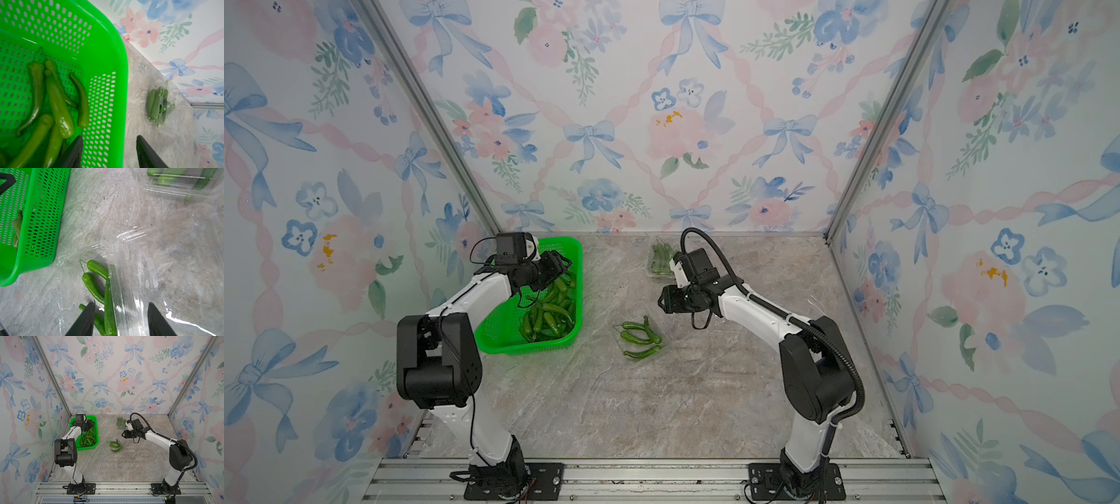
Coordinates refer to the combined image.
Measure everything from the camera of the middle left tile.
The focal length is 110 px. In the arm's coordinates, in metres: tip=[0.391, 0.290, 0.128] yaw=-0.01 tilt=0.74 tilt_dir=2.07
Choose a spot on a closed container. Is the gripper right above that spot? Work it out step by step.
Closed container: pixel (180, 172)
Spot straight below the gripper: (148, 286)
Gap right in the image ≈ 0.060 m
Gap up in the image ≈ 0.164 m
Image right, in the arm's axes = (cos(yaw), sin(yaw)) = (cos(-0.01), sin(-0.01)) = (1.000, -0.010)
Image up, in the arm's axes = (-sin(yaw), cos(yaw)) = (0.010, 1.000)
Move = gap right × image right + gap up × image up = 0.060 × (1.000, -0.010) + 0.164 × (0.010, 1.000) = (0.062, 0.163) m
Goal = tip + move = (0.391, 0.290) + (0.062, 0.163) = (0.453, 0.453) m
Length of the move = √(0.062² + 0.163²) = 0.174 m
Lined up (within 0.02 m)? 0.174 ≥ 0.02, so no
